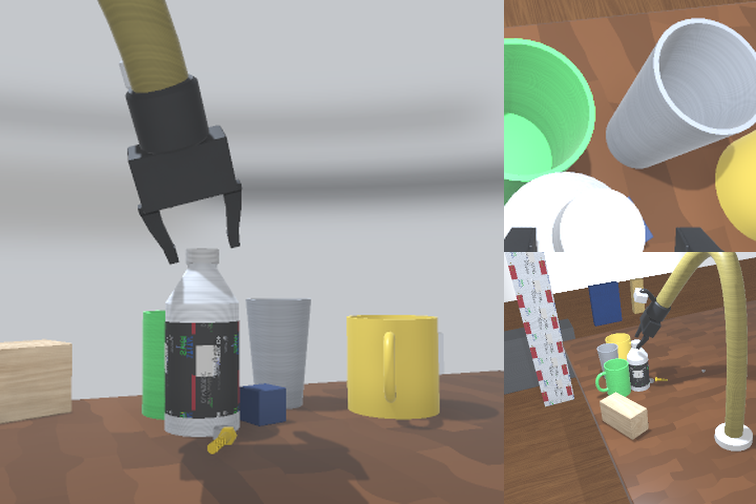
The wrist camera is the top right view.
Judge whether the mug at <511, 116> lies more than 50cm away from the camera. No.
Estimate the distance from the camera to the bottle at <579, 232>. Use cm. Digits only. 14.1
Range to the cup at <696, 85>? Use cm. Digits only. 30.1
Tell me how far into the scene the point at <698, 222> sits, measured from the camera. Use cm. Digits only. 33.6
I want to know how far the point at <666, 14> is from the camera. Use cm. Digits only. 39.5
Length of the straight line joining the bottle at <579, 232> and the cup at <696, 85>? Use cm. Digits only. 18.2
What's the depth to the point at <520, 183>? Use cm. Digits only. 20.3
